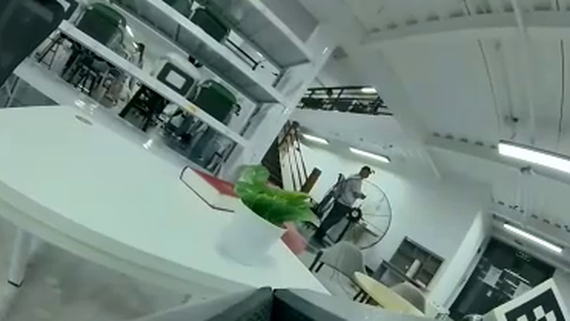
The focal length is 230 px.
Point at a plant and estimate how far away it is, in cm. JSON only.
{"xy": [269, 198], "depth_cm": 40.6}
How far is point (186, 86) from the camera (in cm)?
145.3
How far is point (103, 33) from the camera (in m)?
1.14
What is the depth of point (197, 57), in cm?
180.6
